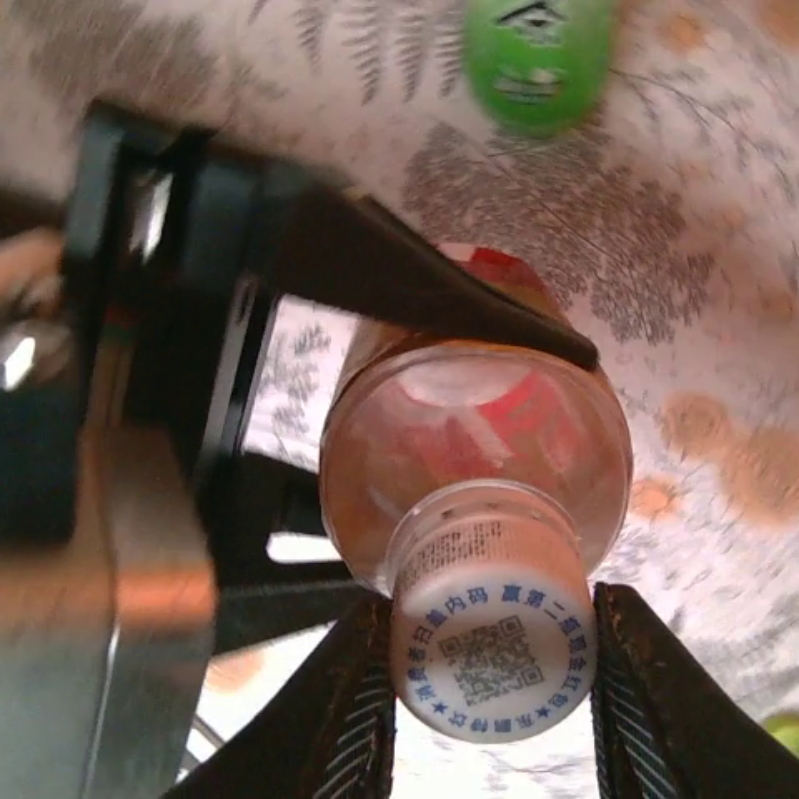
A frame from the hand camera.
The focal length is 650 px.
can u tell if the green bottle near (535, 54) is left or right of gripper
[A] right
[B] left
A
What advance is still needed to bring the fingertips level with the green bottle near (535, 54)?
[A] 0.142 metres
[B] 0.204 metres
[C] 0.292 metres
B
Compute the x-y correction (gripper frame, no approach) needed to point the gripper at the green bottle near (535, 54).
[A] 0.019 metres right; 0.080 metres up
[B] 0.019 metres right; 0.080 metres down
A
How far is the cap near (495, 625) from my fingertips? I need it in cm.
1.2 centimetres
